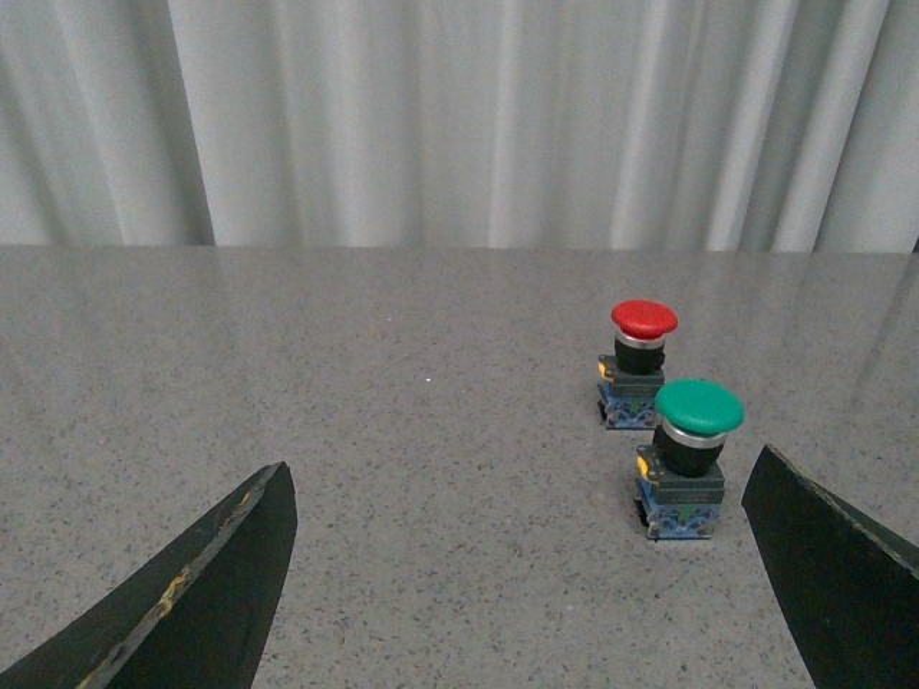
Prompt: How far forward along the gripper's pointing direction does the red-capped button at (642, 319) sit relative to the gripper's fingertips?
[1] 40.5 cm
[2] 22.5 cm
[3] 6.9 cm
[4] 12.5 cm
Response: 2

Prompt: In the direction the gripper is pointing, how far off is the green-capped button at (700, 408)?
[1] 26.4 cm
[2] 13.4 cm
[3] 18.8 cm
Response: 2

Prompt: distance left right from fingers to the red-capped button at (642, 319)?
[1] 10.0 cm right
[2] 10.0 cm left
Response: 1

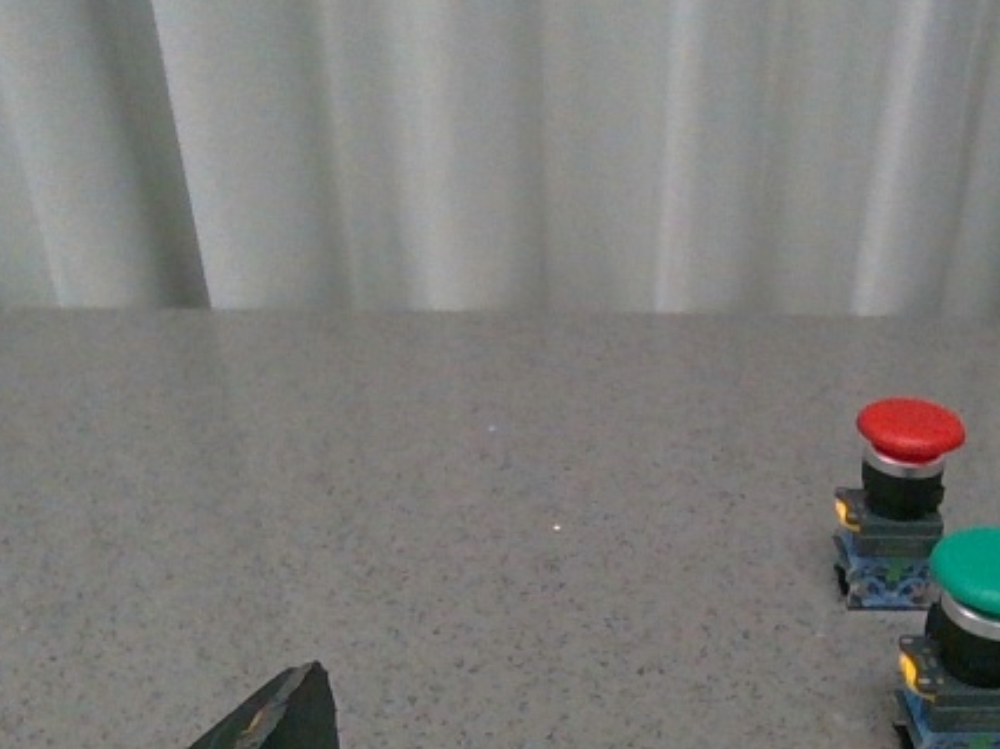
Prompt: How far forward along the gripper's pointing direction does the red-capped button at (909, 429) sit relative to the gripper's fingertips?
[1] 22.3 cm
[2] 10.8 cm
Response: 1

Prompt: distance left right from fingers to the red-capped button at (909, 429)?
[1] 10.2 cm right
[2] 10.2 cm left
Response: 1

